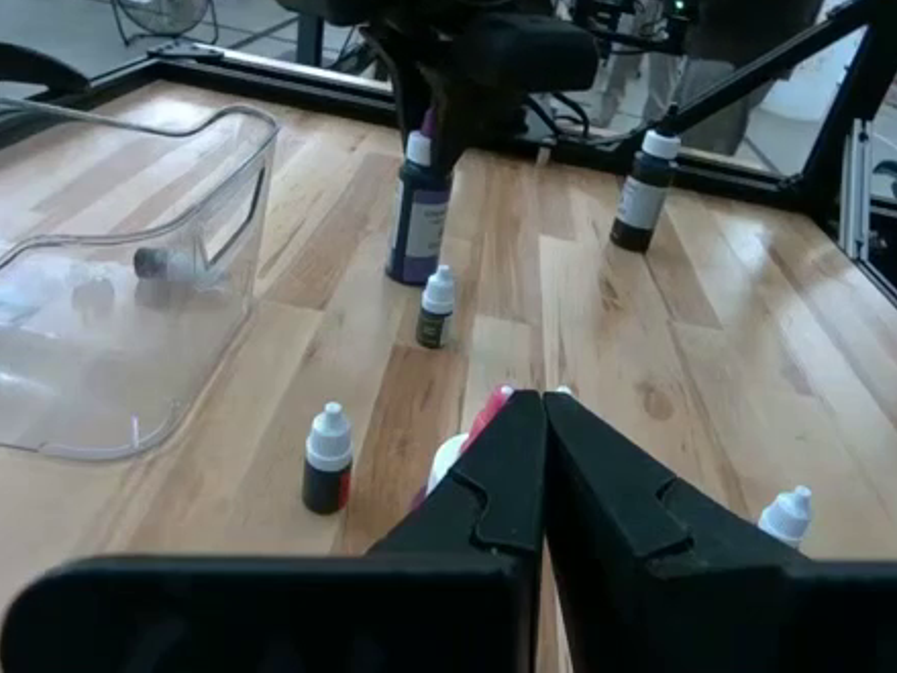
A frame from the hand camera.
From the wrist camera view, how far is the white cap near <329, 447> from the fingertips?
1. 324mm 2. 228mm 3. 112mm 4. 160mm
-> 4
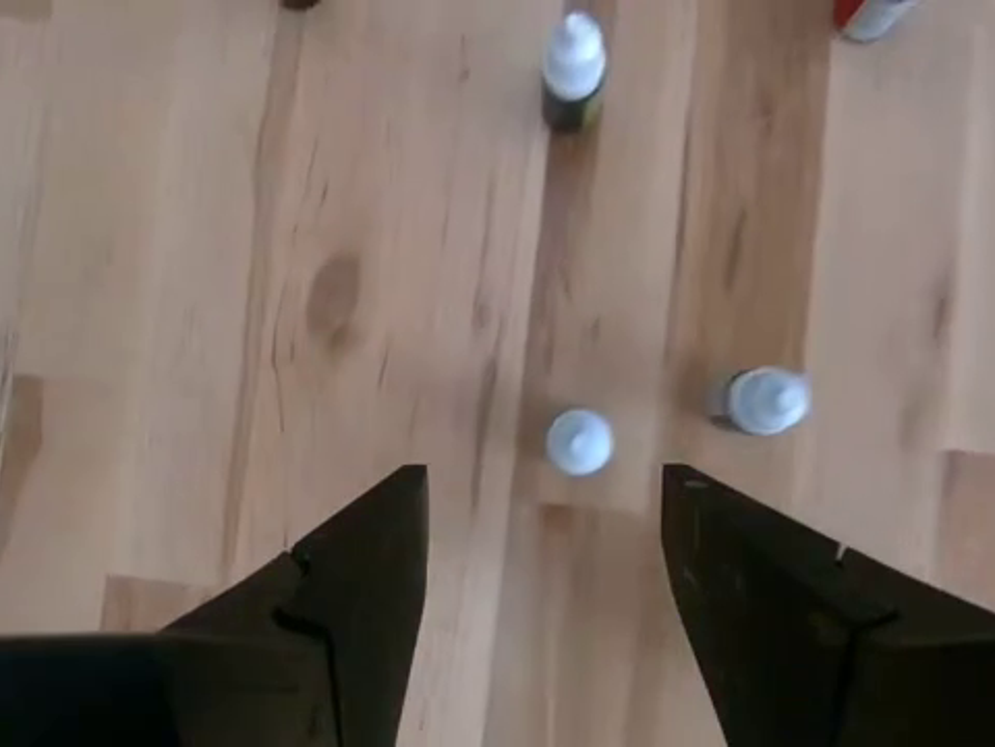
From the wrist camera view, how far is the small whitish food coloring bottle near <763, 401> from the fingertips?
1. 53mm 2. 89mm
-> 2
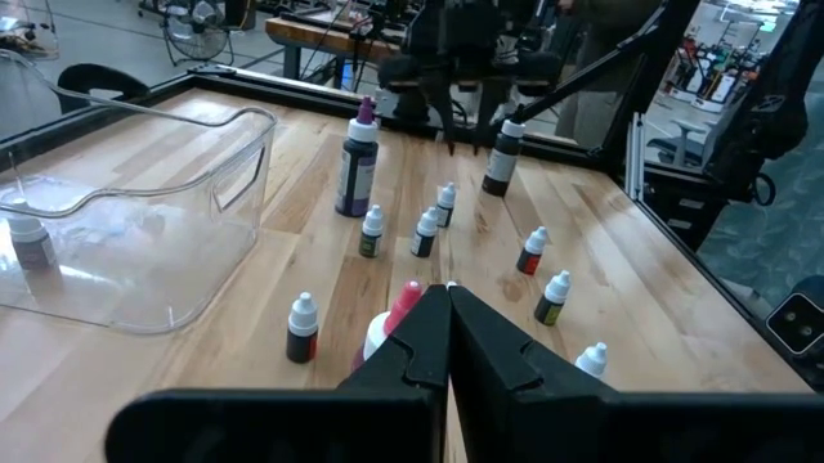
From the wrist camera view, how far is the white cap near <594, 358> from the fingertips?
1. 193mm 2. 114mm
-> 1
